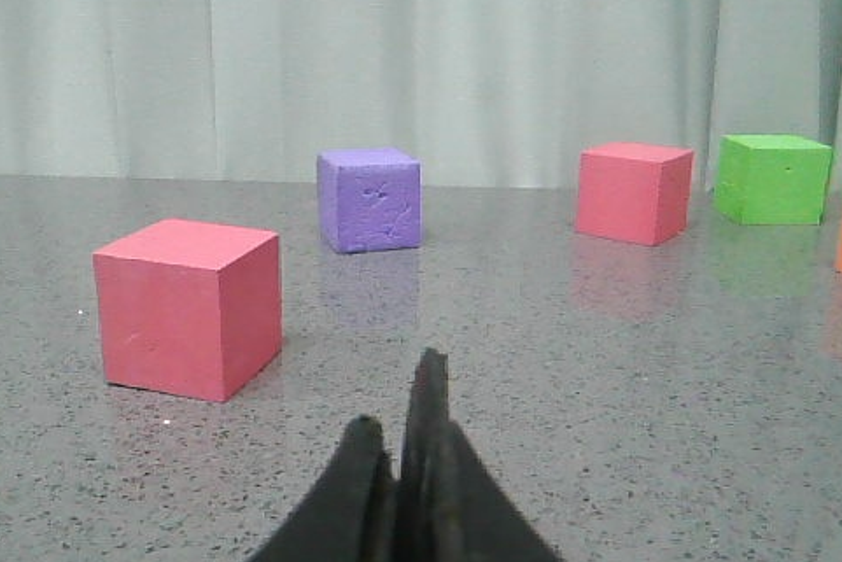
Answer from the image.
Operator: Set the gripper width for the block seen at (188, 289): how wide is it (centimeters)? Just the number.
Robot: 8.1
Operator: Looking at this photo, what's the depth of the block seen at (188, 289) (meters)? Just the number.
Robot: 0.358
